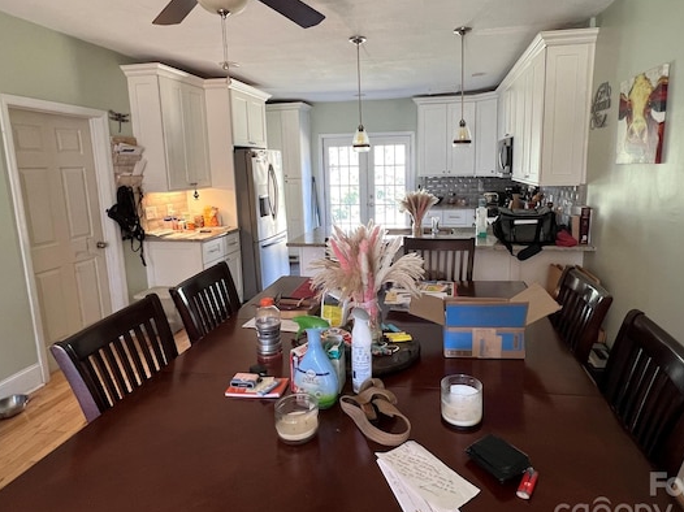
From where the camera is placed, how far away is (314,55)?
12.2 feet

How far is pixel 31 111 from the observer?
3.04 m

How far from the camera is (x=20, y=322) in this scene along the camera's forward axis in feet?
9.83

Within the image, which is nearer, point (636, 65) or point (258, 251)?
point (636, 65)

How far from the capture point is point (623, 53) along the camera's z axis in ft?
8.06

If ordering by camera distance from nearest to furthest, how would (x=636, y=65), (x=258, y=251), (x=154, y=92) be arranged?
(x=636, y=65)
(x=154, y=92)
(x=258, y=251)

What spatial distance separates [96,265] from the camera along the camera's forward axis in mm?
3717

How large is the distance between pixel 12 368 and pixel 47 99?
1.86 metres

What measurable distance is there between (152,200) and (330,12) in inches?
99.8

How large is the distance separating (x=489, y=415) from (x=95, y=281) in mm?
3573

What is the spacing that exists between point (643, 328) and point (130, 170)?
12.9 feet

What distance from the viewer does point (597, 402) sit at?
1175mm

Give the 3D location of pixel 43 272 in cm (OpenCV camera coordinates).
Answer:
(-219, 11, 326)

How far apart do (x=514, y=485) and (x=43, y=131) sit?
370cm

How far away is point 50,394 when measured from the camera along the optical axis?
3.06 meters

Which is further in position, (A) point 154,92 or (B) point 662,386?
(A) point 154,92

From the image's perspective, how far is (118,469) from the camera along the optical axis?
40.6 inches

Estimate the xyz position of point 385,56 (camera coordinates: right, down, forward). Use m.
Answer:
(0.40, -1.83, 3.77)

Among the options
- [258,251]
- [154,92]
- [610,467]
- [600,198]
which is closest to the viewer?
[610,467]

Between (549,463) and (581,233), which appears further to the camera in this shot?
(581,233)

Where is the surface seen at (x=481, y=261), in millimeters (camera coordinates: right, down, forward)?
(1113, 43, 3281)

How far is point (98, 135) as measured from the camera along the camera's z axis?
3.57m

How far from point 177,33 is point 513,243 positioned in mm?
2925
